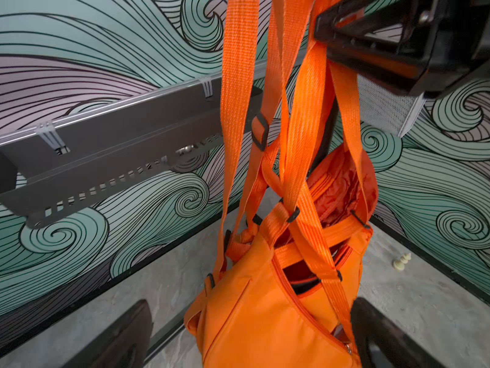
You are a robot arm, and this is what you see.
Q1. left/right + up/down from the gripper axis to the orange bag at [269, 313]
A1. 2.5 cm to the right; 17.5 cm down

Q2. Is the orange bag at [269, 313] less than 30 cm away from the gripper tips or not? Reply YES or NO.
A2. YES

